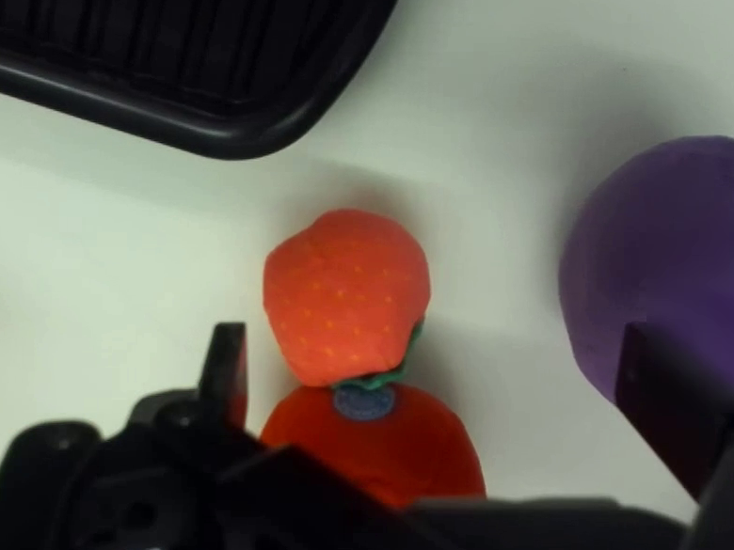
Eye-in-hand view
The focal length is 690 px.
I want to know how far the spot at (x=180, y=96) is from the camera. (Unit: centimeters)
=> 22
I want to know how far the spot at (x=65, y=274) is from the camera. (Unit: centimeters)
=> 25
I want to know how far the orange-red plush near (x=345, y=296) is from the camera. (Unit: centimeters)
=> 21
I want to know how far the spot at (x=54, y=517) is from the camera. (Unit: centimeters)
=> 9
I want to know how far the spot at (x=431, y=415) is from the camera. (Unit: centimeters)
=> 23
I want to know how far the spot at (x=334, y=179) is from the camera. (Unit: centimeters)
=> 25
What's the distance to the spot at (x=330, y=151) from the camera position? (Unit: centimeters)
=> 24
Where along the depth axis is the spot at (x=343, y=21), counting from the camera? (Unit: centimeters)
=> 21
